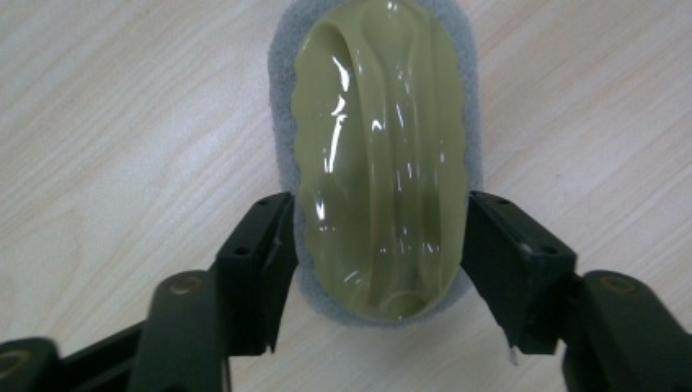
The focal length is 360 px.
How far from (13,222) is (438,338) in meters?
0.198

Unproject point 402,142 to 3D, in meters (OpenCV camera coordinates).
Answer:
(0.015, -0.014, 0.093)

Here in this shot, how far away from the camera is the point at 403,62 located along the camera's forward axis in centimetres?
9.4

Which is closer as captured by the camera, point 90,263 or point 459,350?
point 90,263

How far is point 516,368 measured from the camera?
18.3cm

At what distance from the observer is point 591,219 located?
171mm

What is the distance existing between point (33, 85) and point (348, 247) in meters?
0.145

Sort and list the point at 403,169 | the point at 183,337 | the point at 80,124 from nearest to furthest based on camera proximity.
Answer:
1. the point at 183,337
2. the point at 403,169
3. the point at 80,124

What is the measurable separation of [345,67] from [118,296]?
5.69 inches

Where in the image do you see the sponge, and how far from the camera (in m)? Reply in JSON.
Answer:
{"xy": [384, 147], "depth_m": 0.092}

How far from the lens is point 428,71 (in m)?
0.095

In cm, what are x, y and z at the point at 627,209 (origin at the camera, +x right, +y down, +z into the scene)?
(13.7, 0.7, 17.2)

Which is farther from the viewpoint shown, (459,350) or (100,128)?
(459,350)

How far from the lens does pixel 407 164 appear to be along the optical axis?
94 mm

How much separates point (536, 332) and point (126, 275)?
16.1cm

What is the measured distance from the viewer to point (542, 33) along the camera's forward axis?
153 mm

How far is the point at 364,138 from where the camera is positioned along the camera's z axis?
0.093m

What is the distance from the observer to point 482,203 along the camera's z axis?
9.2 cm
